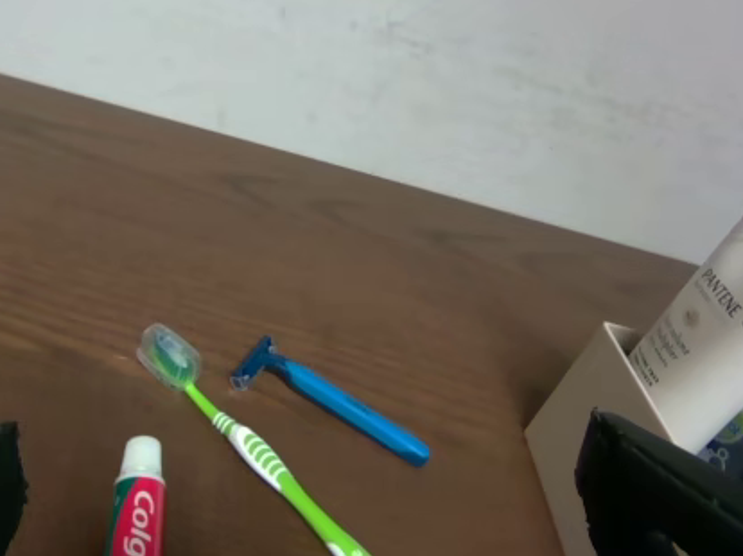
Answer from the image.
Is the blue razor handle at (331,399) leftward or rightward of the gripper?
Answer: right
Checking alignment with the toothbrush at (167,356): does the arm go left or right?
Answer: left
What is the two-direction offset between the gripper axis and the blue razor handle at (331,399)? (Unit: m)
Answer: 0.023 m right, then 0.148 m down
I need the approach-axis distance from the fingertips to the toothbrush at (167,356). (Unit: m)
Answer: 0.185 m
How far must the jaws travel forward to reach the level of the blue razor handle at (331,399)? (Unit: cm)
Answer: 18.1 cm
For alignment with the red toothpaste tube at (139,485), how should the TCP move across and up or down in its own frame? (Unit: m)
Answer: 0.062 m left, then 0.123 m down
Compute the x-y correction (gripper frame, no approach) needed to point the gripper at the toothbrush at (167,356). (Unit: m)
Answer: 0.066 m left, then 0.121 m down
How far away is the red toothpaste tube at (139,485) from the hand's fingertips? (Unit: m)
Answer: 0.170 m
